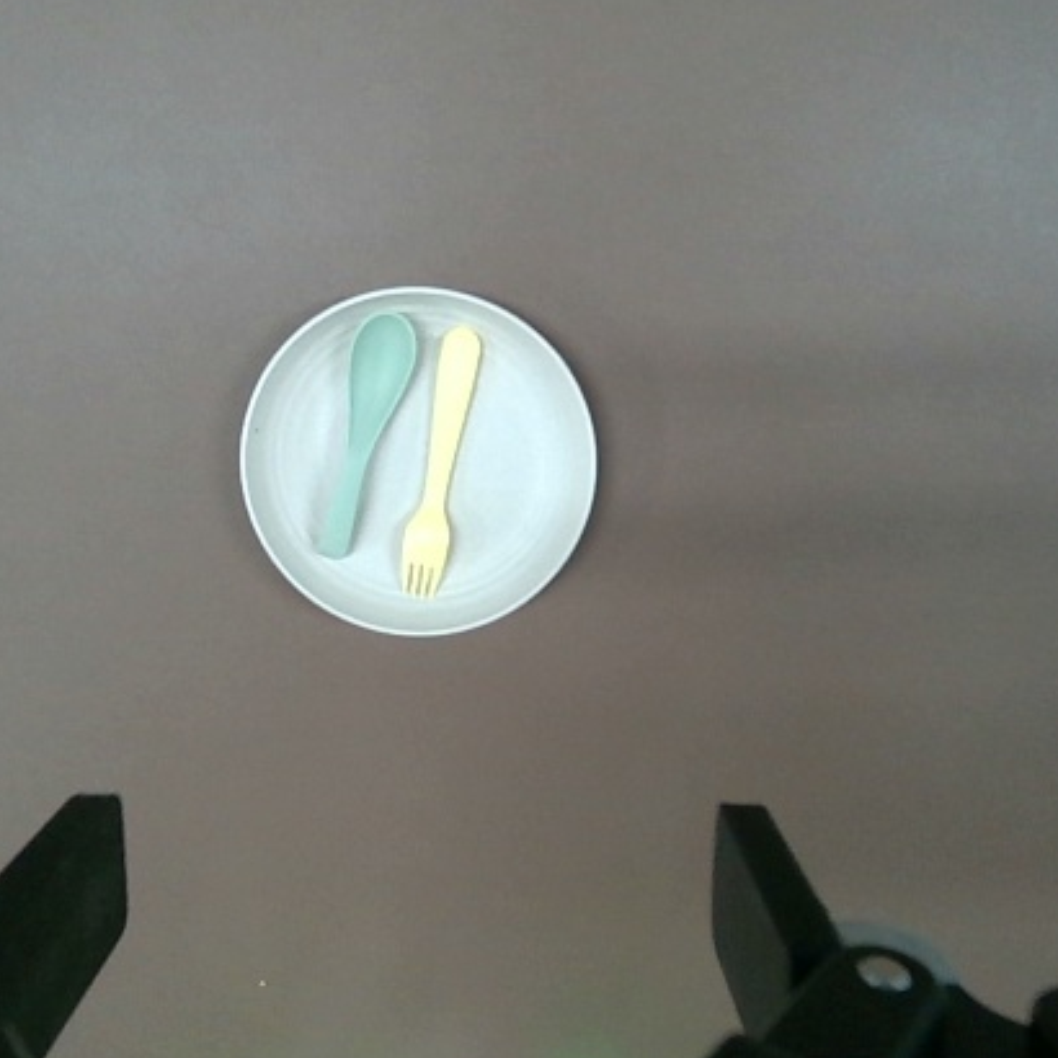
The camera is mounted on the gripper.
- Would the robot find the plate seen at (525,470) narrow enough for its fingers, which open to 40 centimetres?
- Yes.
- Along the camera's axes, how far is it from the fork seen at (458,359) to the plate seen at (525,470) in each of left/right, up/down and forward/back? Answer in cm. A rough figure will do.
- Right by 4 centimetres, down by 6 centimetres, forward by 2 centimetres.
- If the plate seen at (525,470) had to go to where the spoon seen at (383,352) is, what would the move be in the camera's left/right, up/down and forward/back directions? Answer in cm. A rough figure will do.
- Left by 8 centimetres, up by 7 centimetres, back by 3 centimetres.
